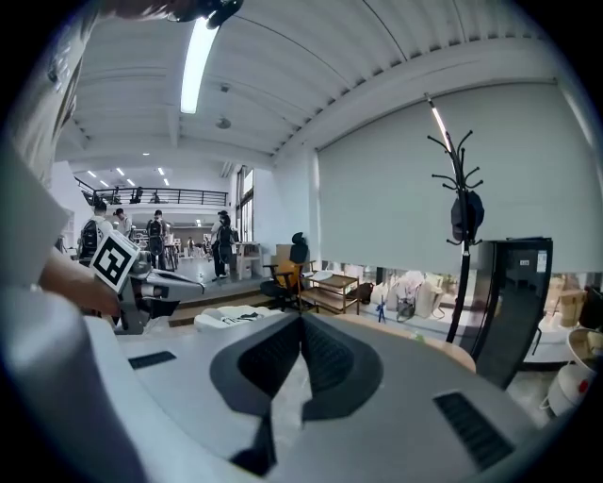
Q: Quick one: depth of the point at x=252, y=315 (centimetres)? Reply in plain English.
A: The depth is 149 cm.
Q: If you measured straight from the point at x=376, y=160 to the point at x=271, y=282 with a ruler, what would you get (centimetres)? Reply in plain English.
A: It's about 218 cm.
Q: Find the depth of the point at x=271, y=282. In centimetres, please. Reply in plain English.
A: Looks like 209 cm.
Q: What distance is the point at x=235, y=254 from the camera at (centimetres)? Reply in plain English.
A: Around 331 cm.
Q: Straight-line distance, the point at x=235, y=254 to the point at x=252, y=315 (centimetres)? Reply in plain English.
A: Roughly 220 cm.
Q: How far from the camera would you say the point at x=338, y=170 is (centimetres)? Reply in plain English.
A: I'd estimate 189 cm.
